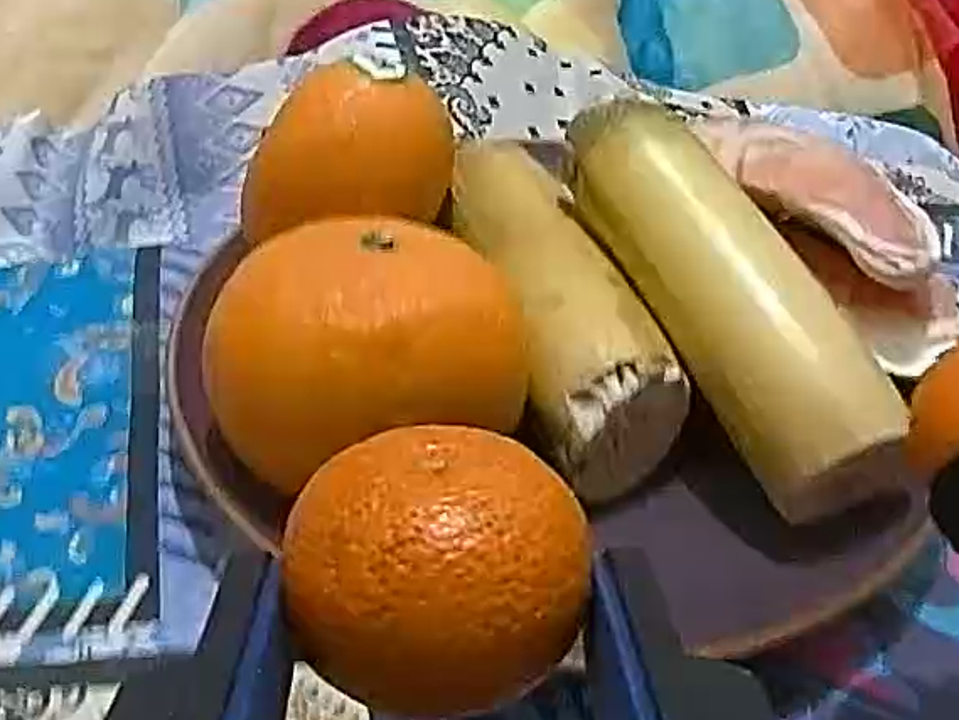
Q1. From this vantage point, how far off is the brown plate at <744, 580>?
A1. 0.203 m.

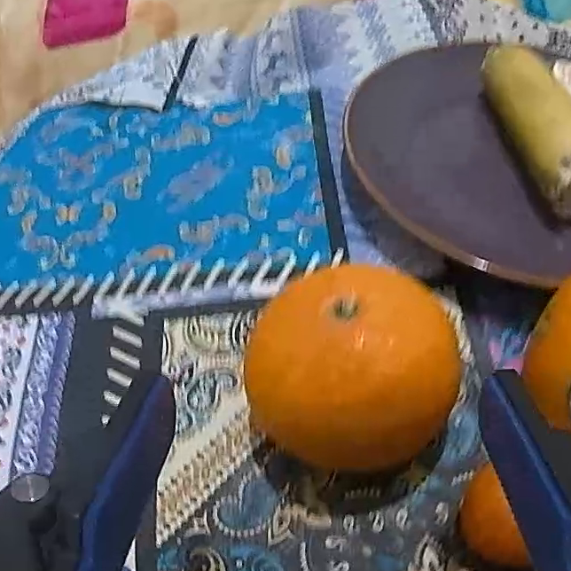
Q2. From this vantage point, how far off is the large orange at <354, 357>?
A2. 0.143 m.

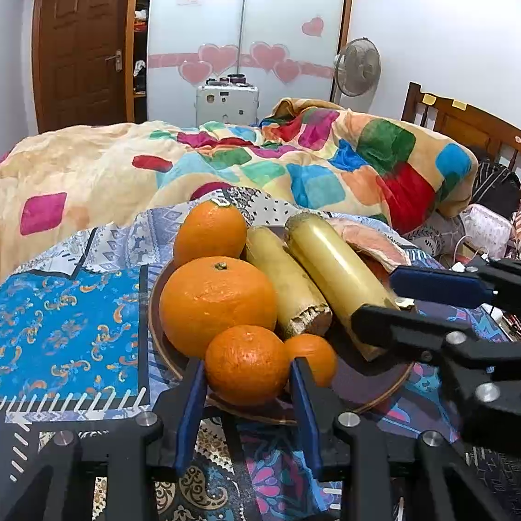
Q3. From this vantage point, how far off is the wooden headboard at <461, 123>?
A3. 0.908 m.

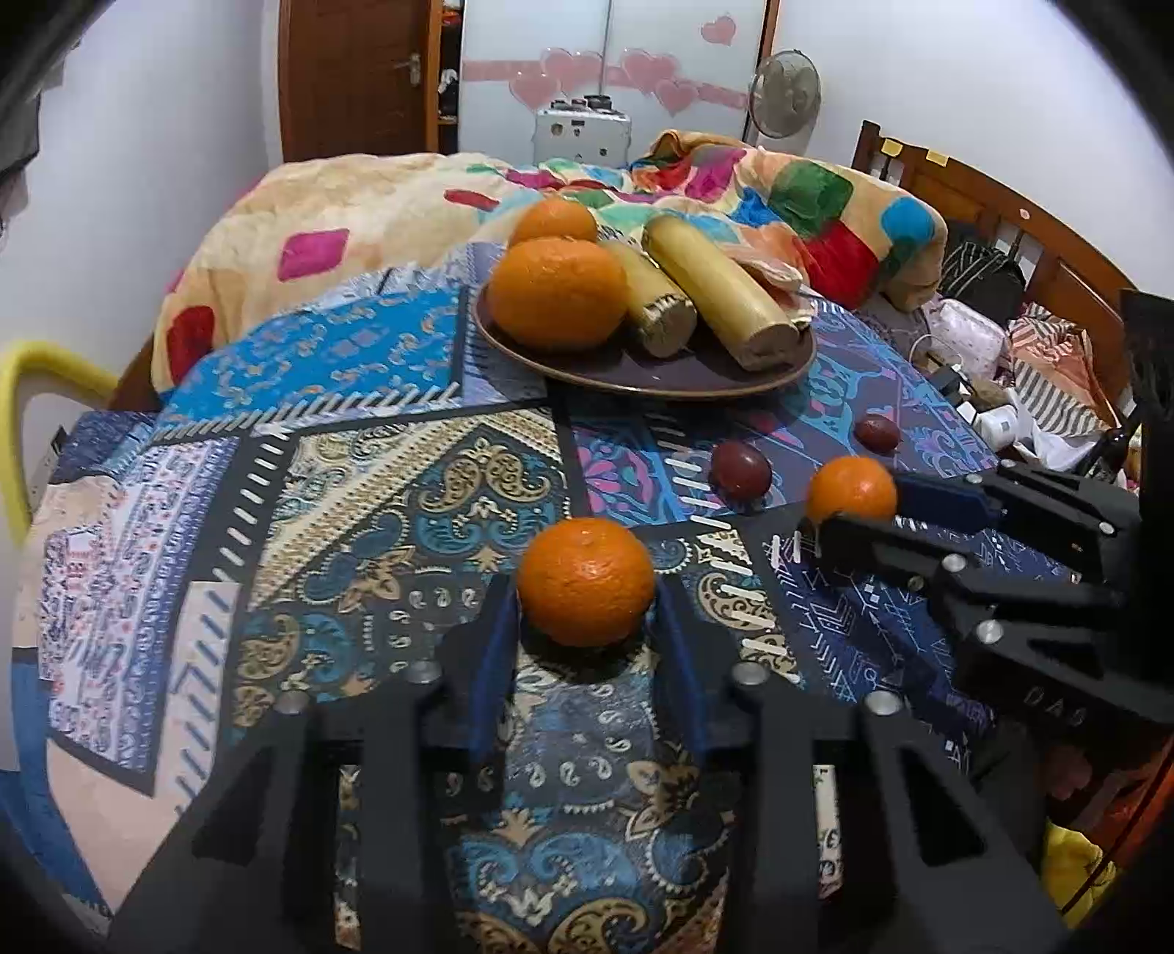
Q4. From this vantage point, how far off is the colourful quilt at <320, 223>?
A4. 0.446 m.

